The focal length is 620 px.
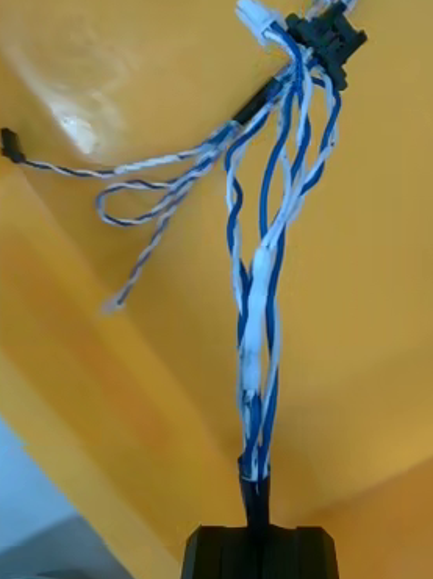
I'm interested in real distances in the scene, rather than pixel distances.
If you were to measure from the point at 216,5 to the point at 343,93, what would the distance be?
0.051 metres

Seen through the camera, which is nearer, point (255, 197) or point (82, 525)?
point (255, 197)

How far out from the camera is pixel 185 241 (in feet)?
0.750

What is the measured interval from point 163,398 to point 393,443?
0.310ft

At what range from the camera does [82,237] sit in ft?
0.761

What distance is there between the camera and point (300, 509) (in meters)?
0.268

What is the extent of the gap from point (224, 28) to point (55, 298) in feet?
0.348

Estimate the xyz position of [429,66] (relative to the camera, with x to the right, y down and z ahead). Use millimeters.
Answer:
(70, -73, 194)

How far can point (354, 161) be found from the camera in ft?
0.687

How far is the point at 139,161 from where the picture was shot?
216 mm

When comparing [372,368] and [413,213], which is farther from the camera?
[372,368]

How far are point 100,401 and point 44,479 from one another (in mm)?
97

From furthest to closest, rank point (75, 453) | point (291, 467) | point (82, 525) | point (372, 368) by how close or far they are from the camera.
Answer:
point (82, 525)
point (291, 467)
point (372, 368)
point (75, 453)

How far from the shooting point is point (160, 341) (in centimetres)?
24.5

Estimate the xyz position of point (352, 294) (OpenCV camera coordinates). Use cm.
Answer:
(5.1, 0.2, 22.8)

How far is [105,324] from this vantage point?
0.762ft

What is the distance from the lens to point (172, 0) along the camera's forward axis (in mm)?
198

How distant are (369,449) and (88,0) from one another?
0.199 meters

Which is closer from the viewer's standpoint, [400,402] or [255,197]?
[255,197]

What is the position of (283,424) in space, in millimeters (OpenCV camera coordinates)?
(28, 55, 254)

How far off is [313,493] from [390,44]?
18.2 centimetres

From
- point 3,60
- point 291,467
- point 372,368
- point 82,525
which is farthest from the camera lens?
point 82,525

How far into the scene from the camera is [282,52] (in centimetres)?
19.8
